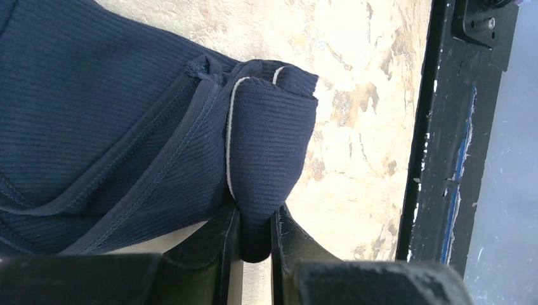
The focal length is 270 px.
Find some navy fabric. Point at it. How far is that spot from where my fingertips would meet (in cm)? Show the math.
Where the fingertips would meet: at (259, 199), depth: about 14.8 cm
Navy fabric: at (120, 145), depth: about 10.9 cm
Forward = object depth - fingertip depth = 10.9 - 14.8 = -3.9 cm
Right of the fingertips: about -5.4 cm
Down from the fingertips: about -2.8 cm
Straight-line distance = sqrt(forward^2 + right^2 + down^2) = sqrt((-3.9)^2 + (-5.4)^2 + (-2.8)^2) = 7.2 cm
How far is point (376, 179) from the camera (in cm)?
21.8
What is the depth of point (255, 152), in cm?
10.9
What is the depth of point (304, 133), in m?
0.117
